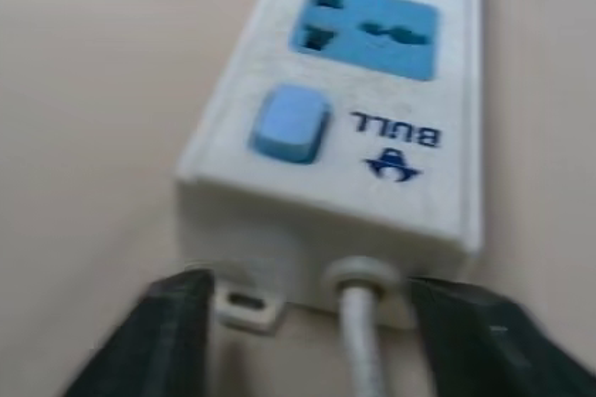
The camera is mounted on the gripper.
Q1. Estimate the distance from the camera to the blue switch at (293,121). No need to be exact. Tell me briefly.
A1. Depth: 0.11 m.

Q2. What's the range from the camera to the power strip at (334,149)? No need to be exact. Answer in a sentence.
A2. It's roughly 0.11 m from the lens.

